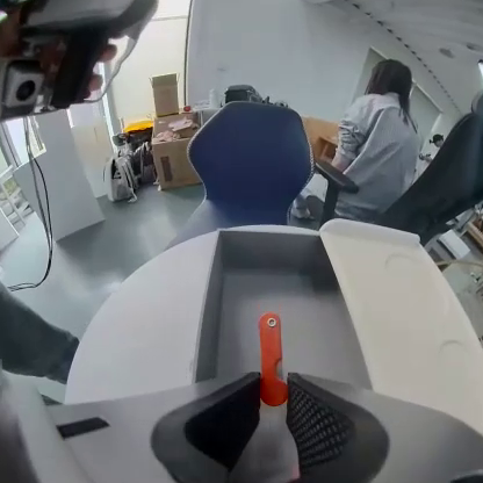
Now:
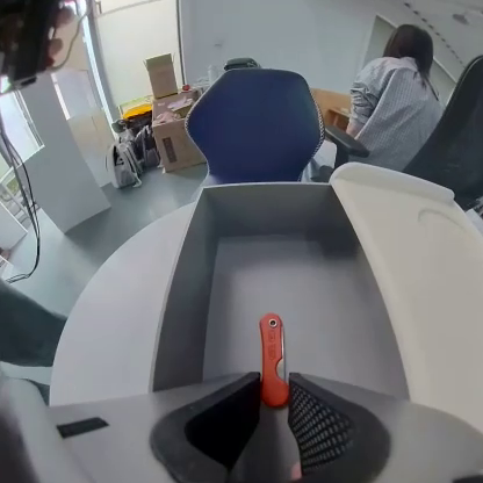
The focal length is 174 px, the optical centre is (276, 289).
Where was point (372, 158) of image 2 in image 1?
[359, 192]
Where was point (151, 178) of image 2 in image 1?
[146, 194]
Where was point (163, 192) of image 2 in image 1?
[157, 209]
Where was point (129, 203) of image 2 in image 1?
[123, 218]
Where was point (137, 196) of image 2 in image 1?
[131, 211]
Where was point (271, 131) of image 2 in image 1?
[266, 165]
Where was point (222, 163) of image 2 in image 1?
[220, 191]
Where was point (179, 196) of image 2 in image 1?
[173, 216]
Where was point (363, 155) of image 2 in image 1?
[352, 190]
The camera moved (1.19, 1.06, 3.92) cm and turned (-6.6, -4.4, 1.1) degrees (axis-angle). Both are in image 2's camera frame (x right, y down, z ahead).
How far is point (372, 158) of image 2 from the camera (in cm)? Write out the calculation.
Match in image 1: (359, 192)
Lens distortion: too large to triangulate
Estimated depth ≈ 52.0 cm
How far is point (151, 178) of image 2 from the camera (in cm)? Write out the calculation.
Match in image 1: (146, 194)
Lens distortion: too large to triangulate
Estimated depth ≈ 128.2 cm
